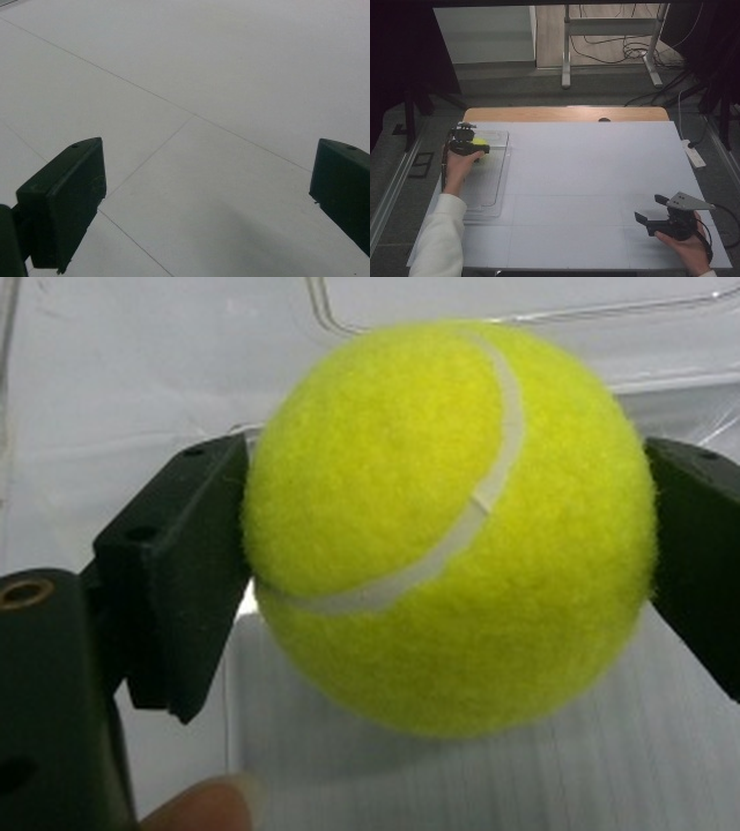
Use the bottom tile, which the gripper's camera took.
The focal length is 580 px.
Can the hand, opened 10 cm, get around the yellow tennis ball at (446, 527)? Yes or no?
yes
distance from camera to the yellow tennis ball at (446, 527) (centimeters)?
7.8
